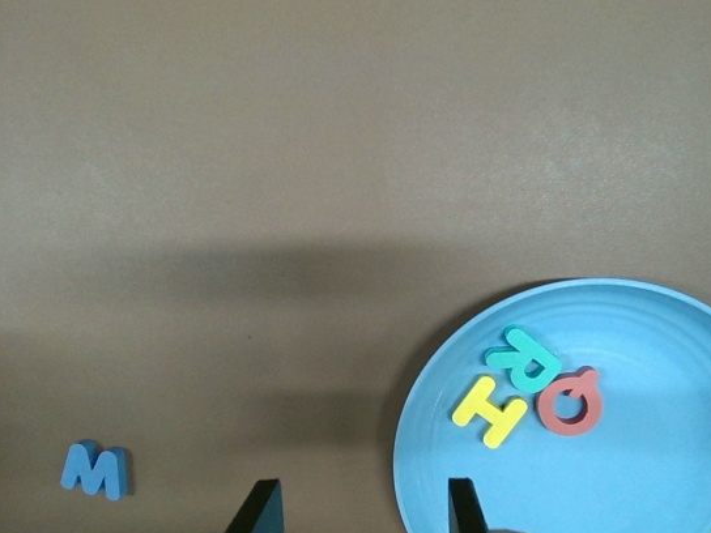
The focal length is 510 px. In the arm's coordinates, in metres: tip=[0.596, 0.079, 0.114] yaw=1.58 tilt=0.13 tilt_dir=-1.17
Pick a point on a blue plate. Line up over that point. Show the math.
Blue plate: at (680, 484)
Going straight down, the gripper lands at: (401, 388)
Offset right in the image ≈ 0.149 m
Offset up in the image ≈ -0.048 m
Image right, in the arm's axes = (cos(yaw), sin(yaw)) = (cos(1.58), sin(1.58)) = (-0.009, 1.000)
Image up, in the arm's axes = (-sin(yaw), cos(yaw)) = (-1.000, -0.009)
Move = offset right * image right + offset up * image up = 0.149 * (-0.009, 1.000) + (-0.048) * (-1.000, -0.009) = (0.047, 0.149) m
Goal = tip + move = (0.596, 0.079) + (0.047, 0.149) = (0.643, 0.228) m
Distance to move = sqrt(0.047^2 + 0.149^2) = 0.156 m
Lined up to begin with (within 0.02 m)? 0.156 >= 0.02, so no
